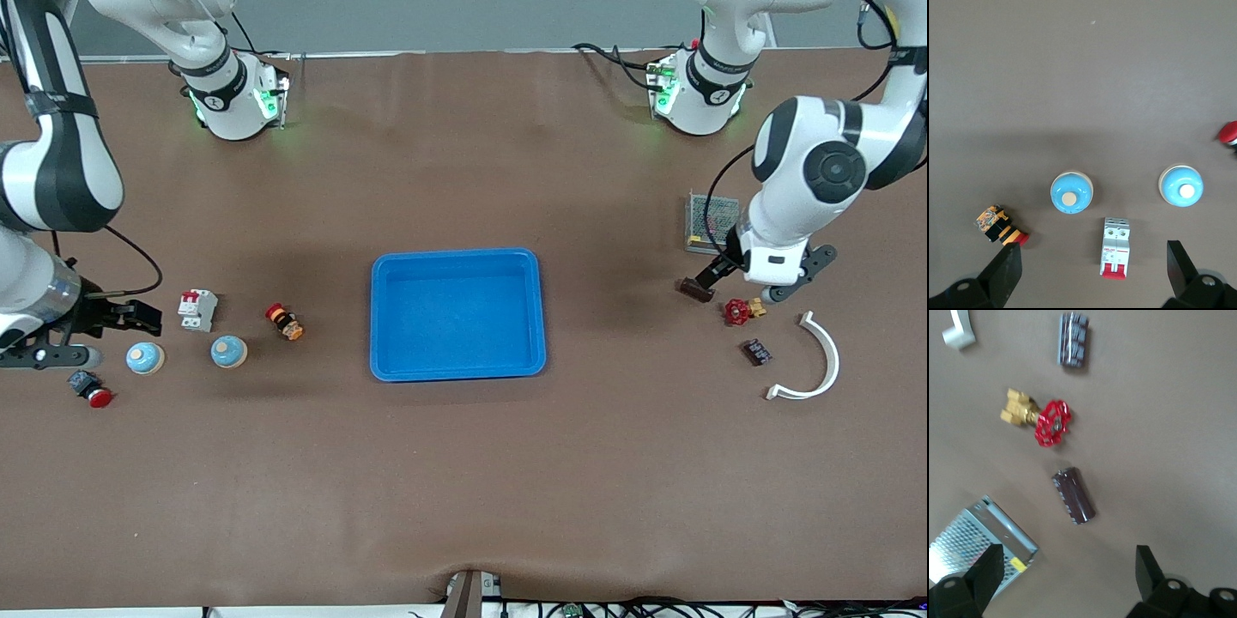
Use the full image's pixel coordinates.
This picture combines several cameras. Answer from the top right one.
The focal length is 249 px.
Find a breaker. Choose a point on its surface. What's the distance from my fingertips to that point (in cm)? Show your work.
Where the fingertips would meet: at (1093, 245), depth ≈ 16.4 cm
Breaker: at (1116, 256), depth ≈ 33.4 cm
Forward = object depth − fingertip depth = 33.4 − 16.4 = 17.0 cm
Right of the fingertips ≈ 1.9 cm
Down from the fingertips ≈ 7.7 cm
Distance = √(forward² + right² + down²) = √(17.0² + 1.9² + 7.7²) = 18.8 cm
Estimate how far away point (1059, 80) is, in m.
0.360
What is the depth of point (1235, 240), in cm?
39.8
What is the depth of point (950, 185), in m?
0.384
